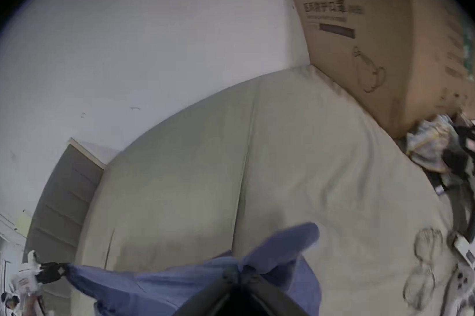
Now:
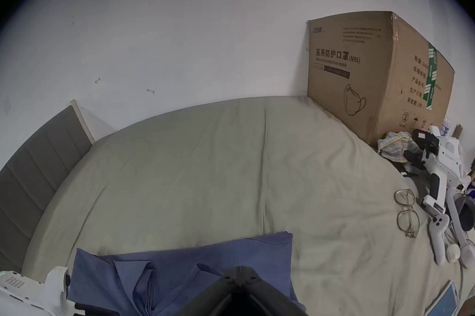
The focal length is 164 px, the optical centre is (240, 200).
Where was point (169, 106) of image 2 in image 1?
[160, 115]
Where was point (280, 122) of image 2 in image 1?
[270, 121]
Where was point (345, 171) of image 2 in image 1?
[349, 206]
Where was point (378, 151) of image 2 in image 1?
[407, 152]
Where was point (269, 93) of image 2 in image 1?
[264, 70]
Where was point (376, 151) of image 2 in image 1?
[403, 152]
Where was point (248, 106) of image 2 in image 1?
[237, 99]
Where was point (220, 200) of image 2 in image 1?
[194, 261]
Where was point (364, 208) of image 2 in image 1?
[360, 274]
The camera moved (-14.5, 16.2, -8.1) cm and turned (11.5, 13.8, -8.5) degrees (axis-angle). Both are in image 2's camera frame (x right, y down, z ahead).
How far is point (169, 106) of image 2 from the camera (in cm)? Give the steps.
Same point in image 1: (160, 115)
Lens distortion: too large to triangulate
Depth: about 82.5 cm
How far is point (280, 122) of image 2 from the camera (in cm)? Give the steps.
Same point in image 1: (270, 121)
Lens distortion: too large to triangulate
Depth: about 55.5 cm
